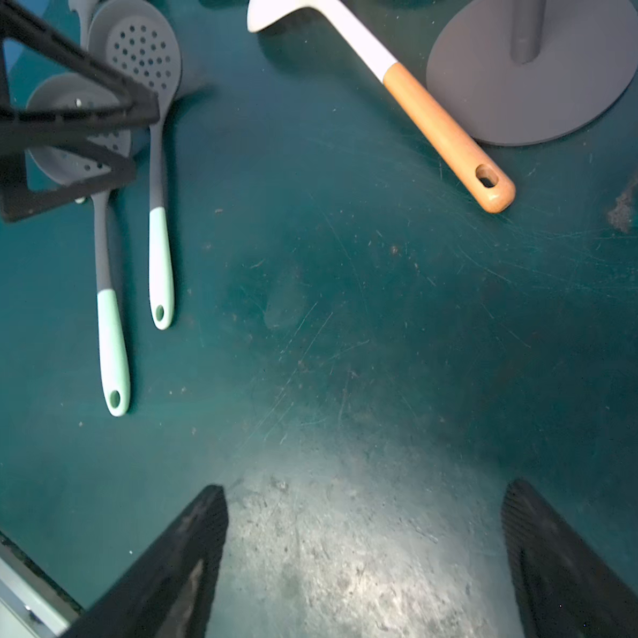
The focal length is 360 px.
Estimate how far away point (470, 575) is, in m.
0.189
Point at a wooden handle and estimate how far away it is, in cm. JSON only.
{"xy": [471, 164], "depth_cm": 23.1}
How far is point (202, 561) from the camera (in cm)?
8.3
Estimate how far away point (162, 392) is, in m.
0.285
